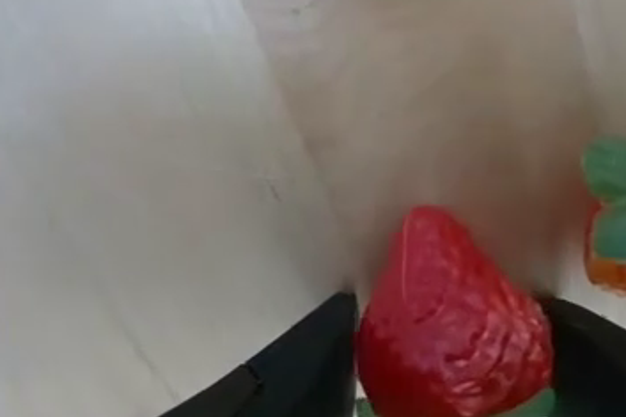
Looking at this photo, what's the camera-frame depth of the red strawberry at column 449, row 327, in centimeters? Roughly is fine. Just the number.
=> 8
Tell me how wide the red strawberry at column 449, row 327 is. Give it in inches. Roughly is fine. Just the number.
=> 1
